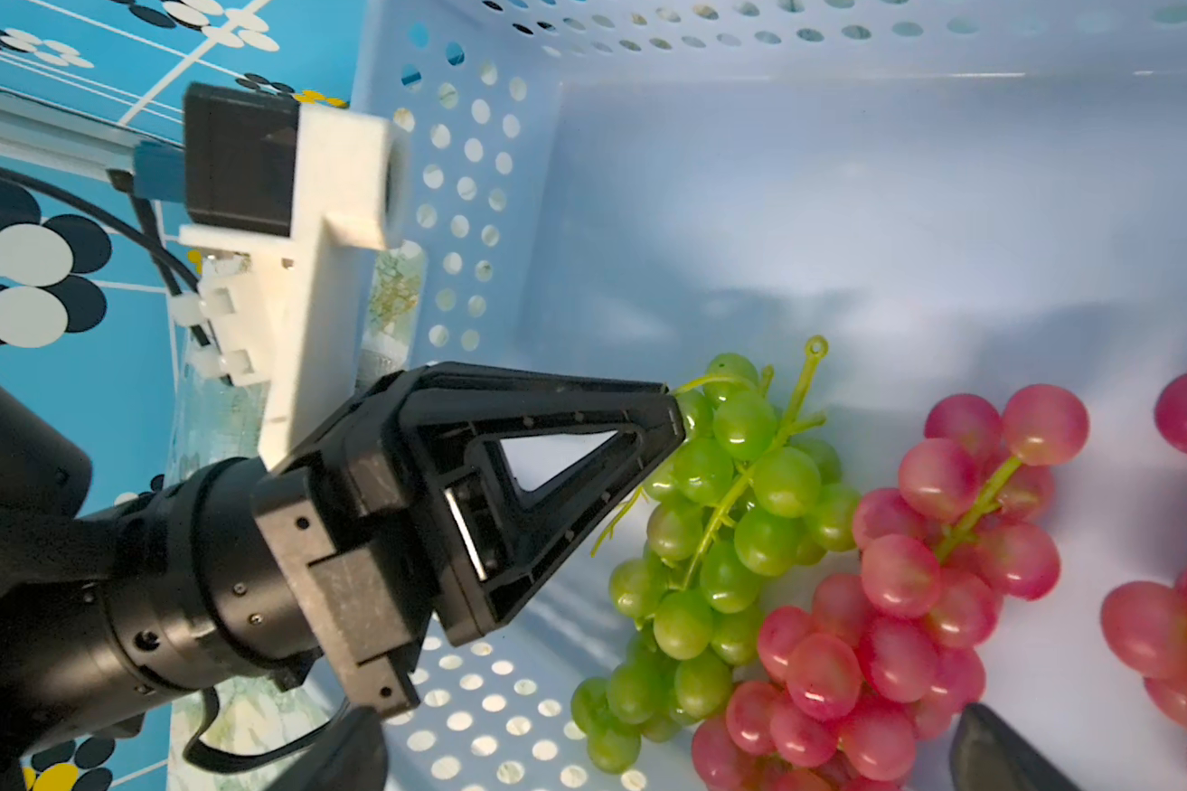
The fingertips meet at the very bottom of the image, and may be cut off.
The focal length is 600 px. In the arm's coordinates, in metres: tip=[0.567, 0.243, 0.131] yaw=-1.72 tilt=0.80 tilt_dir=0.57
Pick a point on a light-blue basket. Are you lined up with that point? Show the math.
Light-blue basket: at (1012, 125)
Spot straight below the gripper: (806, 642)
Gap right in the picture ≈ 0.048 m
Gap up in the picture ≈ 0.127 m
Picture right, in the arm's axes = (cos(yaw), sin(yaw)) = (cos(-1.72), sin(-1.72)) = (-0.149, -0.989)
Picture up, in the arm's axes = (-sin(yaw), cos(yaw)) = (0.989, -0.149)
Move = gap right · picture right + gap up · picture up = 0.048 · (-0.149, -0.989) + 0.127 · (0.989, -0.149) = (0.118, -0.066) m
New position = tip + move = (0.567, 0.243) + (0.118, -0.066) = (0.685, 0.177) m
Distance to move = √(0.118² + (-0.066)²) = 0.135 m
Lined up (within 0.02 m)? 0.135 ≥ 0.02, so no
